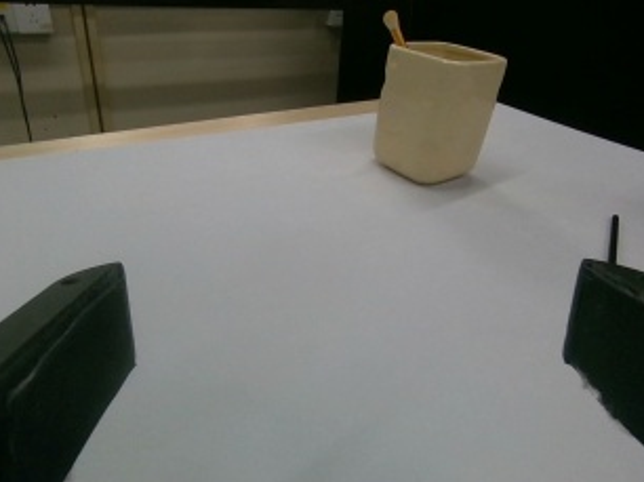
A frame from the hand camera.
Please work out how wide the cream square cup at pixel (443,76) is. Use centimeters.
10 centimeters
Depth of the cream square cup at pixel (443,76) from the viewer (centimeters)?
37 centimeters
